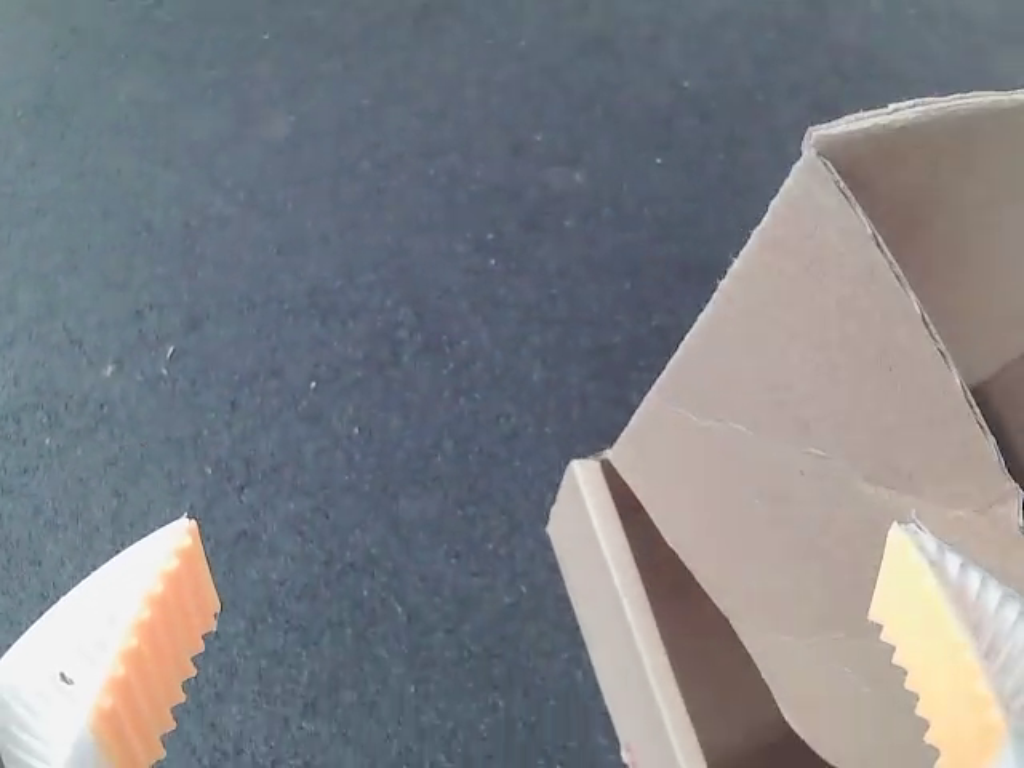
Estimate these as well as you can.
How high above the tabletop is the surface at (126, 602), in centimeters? 16.1
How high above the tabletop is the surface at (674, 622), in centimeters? 8.5
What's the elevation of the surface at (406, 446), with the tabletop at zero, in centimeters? 0.0
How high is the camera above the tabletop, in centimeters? 27.2
